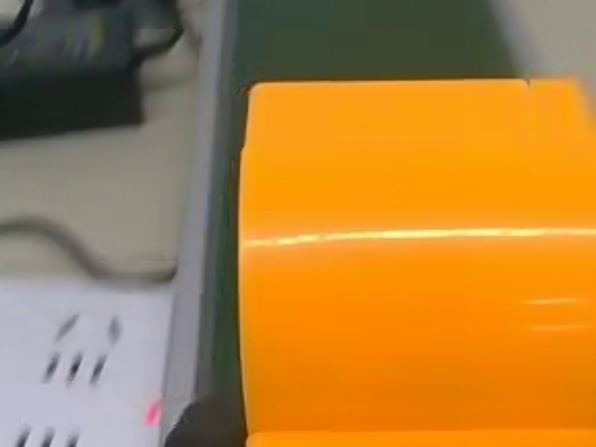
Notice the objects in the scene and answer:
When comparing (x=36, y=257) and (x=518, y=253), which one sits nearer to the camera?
(x=518, y=253)

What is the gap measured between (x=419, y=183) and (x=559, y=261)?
0.58 inches

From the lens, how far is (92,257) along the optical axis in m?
0.292

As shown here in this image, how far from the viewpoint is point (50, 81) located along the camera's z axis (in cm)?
33.4

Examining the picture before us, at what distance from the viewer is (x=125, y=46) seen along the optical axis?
0.343 metres

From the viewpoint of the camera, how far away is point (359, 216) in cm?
7.4

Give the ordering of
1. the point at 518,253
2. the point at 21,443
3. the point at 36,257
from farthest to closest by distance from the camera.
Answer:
the point at 36,257 → the point at 21,443 → the point at 518,253

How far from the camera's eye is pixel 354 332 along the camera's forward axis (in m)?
0.072

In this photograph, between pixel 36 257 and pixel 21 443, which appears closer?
pixel 21 443

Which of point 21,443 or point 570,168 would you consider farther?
point 21,443

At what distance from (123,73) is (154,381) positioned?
16.2cm

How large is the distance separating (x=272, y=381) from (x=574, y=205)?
0.032 metres

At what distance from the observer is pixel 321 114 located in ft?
0.282

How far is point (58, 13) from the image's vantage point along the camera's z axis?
0.362m

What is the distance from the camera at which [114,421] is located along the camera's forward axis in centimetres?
20.4

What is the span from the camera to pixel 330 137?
8.3 centimetres

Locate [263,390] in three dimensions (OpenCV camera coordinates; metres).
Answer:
(-0.003, 0.015, 0.073)

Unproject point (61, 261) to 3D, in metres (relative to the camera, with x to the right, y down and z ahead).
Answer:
(-0.083, 0.014, 0.291)

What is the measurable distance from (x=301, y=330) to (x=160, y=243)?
23.1 centimetres

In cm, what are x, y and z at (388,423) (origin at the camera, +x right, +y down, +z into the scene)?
(0.8, 1.8, 7.4)

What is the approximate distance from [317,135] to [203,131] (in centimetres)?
15.0

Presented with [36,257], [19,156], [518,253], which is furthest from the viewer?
[19,156]

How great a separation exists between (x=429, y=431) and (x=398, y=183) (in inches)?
0.92
